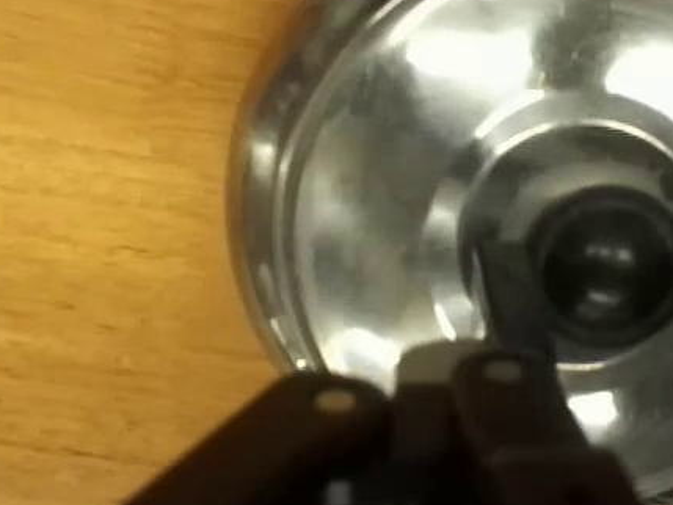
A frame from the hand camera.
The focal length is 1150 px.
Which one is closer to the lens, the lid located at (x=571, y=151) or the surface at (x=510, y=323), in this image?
The surface at (x=510, y=323).
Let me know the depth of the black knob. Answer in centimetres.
About 17.0 cm.
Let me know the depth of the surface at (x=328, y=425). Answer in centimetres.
About 11.6 cm.
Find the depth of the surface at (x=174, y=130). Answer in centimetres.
About 25.2 cm.
